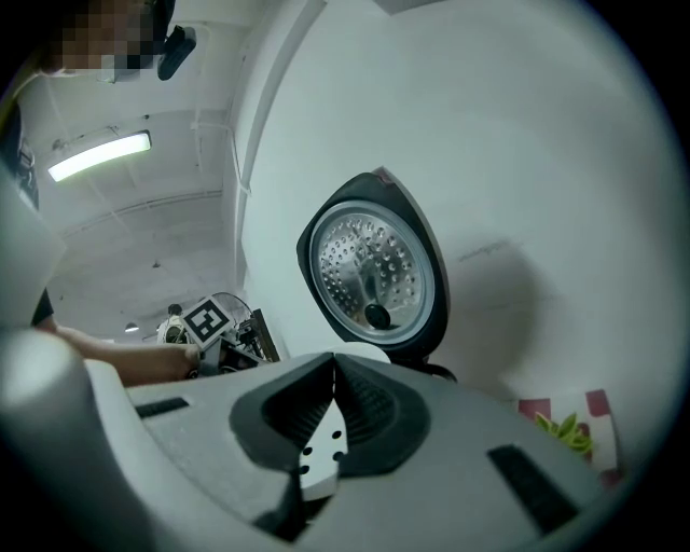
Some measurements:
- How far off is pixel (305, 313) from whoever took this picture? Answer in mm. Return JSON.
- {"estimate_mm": 804}
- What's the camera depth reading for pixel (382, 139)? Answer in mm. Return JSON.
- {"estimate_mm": 282}
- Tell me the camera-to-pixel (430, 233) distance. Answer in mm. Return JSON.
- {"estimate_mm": 155}
